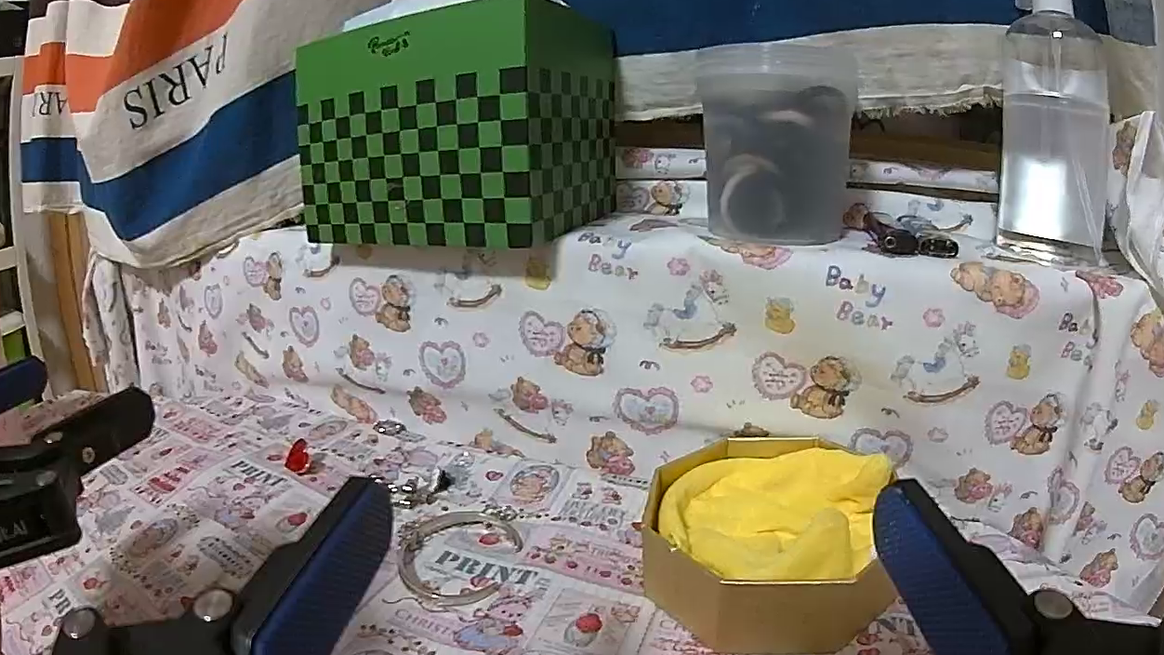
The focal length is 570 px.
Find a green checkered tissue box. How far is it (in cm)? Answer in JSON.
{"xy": [460, 123], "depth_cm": 27.1}
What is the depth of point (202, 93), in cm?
34.0
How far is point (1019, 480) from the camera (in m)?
0.26
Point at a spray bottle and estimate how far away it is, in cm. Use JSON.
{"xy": [1054, 143], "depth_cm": 25.0}
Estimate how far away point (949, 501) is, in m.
0.27
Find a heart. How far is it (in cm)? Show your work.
Pixel: (651, 412)
Endpoints: (613, 410), (678, 411)
Apparent size = √((678 − 613)² + (411 − 410)²) = 65 px
Actual size ≈ 3.6 cm
Distance = focal length × actual size / apparent size = 570 × 3.6 / 65 = 31.6 cm
